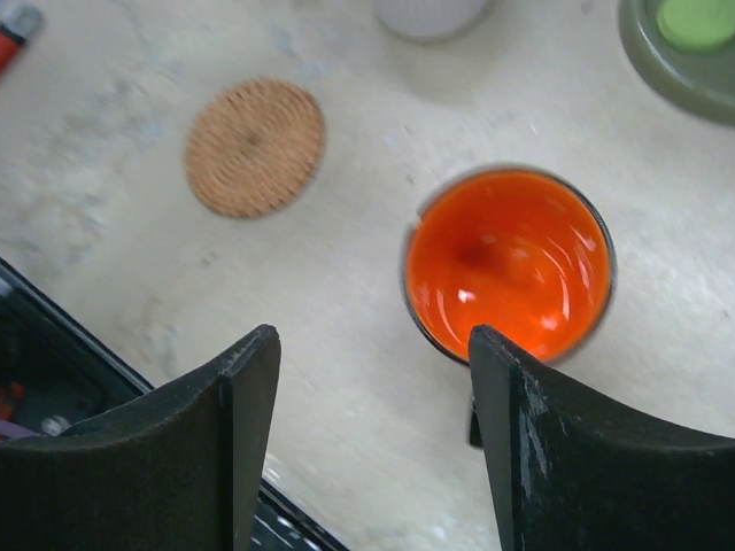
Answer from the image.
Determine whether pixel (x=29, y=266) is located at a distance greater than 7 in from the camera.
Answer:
yes
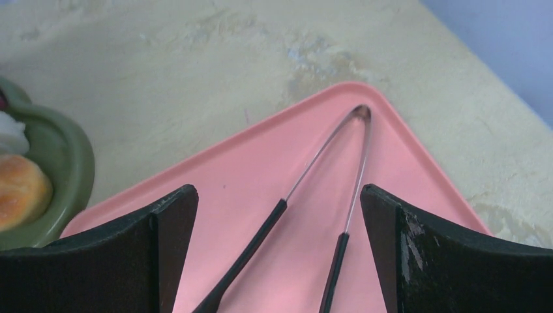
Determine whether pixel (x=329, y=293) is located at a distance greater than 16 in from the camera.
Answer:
no
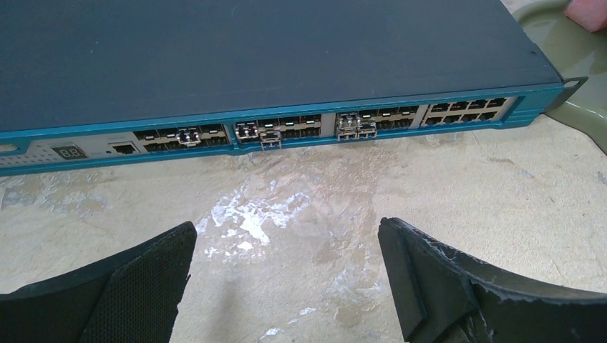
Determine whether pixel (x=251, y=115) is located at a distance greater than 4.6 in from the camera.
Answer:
yes
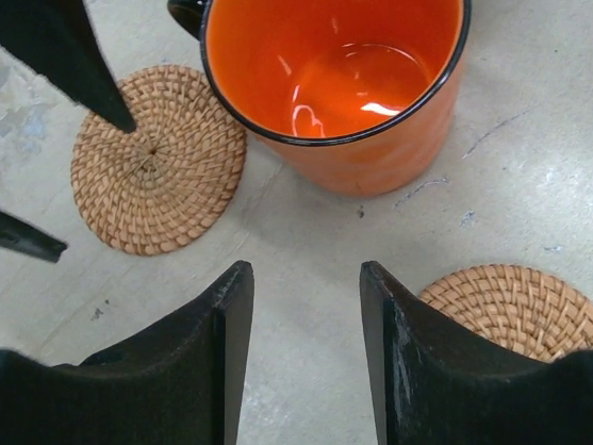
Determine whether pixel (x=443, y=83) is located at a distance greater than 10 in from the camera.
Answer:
no
